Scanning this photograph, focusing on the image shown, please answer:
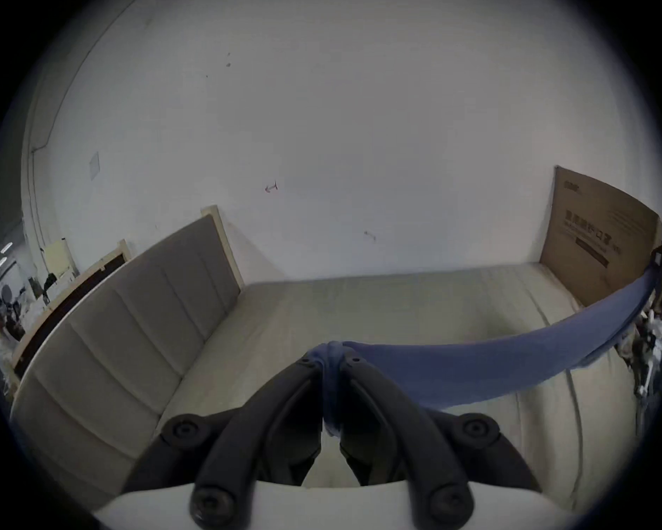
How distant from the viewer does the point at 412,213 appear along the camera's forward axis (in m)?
0.650

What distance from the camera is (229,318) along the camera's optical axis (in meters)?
0.661

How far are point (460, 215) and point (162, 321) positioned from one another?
3.350 ft

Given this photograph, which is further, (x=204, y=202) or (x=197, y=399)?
(x=204, y=202)

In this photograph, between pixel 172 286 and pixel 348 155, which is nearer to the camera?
pixel 172 286

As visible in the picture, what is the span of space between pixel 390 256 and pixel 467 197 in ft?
1.219

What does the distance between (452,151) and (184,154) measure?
40.09 inches

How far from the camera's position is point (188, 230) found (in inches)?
21.68

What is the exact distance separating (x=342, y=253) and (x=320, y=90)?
0.584 metres

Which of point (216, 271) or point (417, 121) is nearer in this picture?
point (417, 121)

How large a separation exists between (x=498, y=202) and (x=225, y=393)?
108.8cm

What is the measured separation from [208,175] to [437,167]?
2.757 feet

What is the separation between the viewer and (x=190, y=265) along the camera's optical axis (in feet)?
1.776

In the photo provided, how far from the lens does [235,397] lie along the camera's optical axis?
37.8cm

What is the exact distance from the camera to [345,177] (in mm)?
617

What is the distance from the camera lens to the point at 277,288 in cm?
79.9

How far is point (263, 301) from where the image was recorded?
73.3 centimetres

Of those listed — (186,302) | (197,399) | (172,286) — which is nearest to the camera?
(197,399)

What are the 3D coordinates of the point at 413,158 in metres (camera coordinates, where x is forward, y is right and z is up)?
(0.556, 0.268, 0.348)

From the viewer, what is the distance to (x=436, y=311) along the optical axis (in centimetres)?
54.9

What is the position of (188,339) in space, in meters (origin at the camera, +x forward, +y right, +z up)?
(0.484, -0.438, -0.228)

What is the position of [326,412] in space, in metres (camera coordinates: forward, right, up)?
(0.087, -0.002, -0.078)

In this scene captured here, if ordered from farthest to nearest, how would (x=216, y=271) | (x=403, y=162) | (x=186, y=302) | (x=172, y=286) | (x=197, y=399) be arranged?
(x=216, y=271) → (x=403, y=162) → (x=186, y=302) → (x=172, y=286) → (x=197, y=399)
